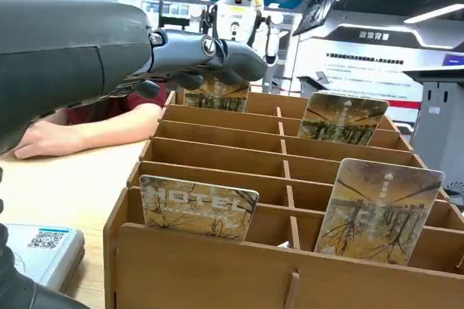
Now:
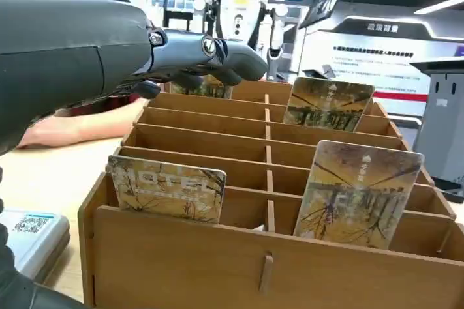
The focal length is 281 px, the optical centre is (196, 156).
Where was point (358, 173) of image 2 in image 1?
[380, 190]
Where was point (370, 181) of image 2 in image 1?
[391, 198]
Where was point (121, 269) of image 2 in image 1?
[145, 286]
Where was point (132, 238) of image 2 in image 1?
[158, 255]
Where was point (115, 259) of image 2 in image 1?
[139, 276]
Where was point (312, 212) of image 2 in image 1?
[333, 228]
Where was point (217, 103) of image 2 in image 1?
[232, 116]
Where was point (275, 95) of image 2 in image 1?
[285, 107]
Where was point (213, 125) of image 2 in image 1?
[228, 139]
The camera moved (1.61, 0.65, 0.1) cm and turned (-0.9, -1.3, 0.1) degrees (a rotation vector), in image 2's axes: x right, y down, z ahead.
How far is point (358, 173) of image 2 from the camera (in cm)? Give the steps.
Same point in image 1: (380, 190)
Lens distortion: small
Without the rotation = (380, 190) rotated by (0.9, 1.3, -0.1) degrees = (389, 186)
Parallax in x = 389 - 358 = 31 px
Pixels from centre = 389 - 196 = 193 px
Depth = (focal length * move right - pixels from centre * move ahead) / parallax = (281 * 1.61 - 193 * 0.1) / 31 = (452.41 - 19.3) / 31 = 433.11 / 31 = 14.0 cm
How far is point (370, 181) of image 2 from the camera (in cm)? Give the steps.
Same point in image 1: (391, 198)
Lens distortion: small
Without the rotation = (391, 198) rotated by (0.9, 1.3, -0.1) degrees = (400, 194)
Parallax in x = 400 - 370 = 30 px
Pixels from centre = 400 - 196 = 204 px
Depth = (focal length * move right - pixels from centre * move ahead) / parallax = (281 * 1.61 - 204 * 0.1) / 30 = (452.41 - 20.4) / 30 = 432.01 / 30 = 14.4 cm
